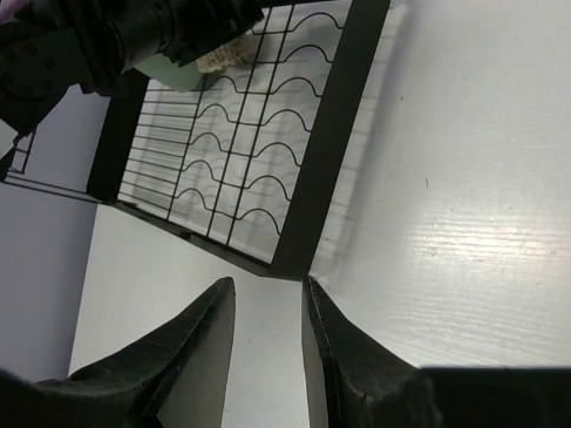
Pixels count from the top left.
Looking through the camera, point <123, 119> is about 68.8 centimetres away.
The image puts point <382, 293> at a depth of 39.8 centimetres.
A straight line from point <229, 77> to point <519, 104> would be 34.4 centimetres long.
